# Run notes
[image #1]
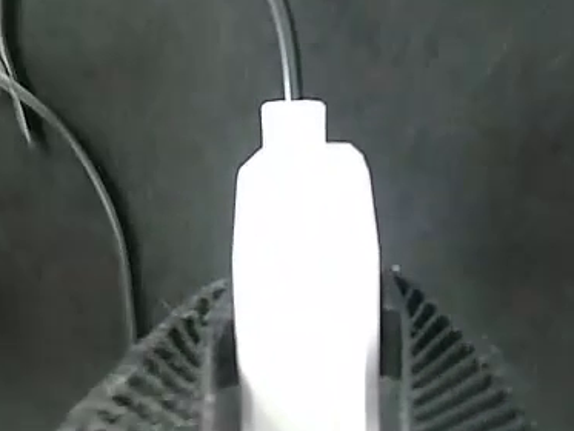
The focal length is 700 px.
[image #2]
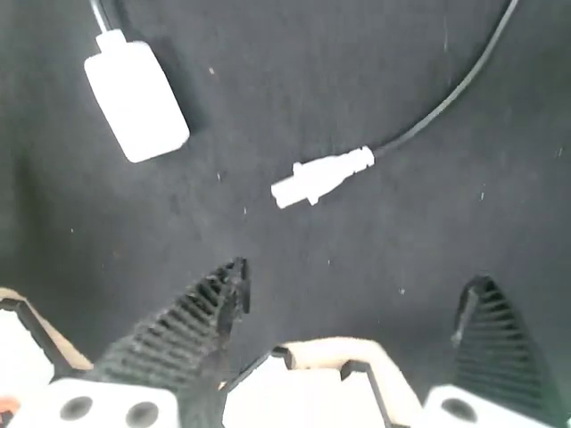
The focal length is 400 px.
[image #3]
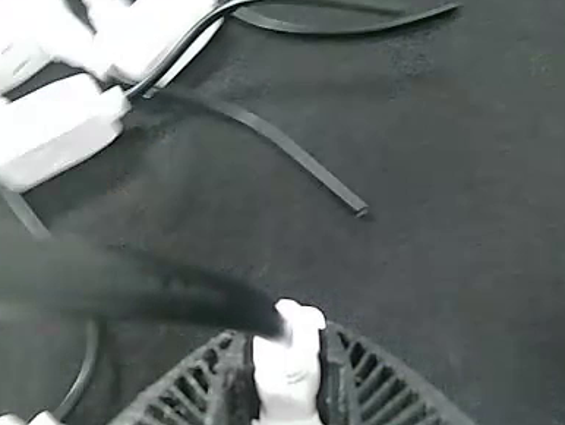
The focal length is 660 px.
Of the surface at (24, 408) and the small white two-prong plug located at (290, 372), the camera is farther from the surface at (24, 408).
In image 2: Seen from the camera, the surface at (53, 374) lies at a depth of 10.9 inches.
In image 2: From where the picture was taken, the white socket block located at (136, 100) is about 7.3 inches away.
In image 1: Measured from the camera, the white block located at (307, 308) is 4.5 inches away.
